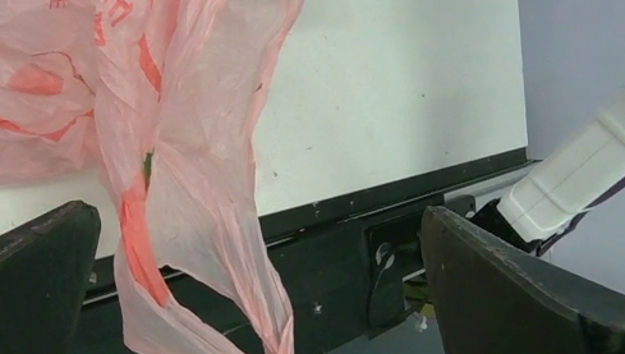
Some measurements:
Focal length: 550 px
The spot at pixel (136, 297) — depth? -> 29.1 centimetres
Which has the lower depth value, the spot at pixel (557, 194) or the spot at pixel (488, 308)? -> the spot at pixel (488, 308)
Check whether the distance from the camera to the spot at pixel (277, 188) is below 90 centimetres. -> yep
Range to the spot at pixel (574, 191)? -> 51.1 centimetres
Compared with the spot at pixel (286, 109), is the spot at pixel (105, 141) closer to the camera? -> yep
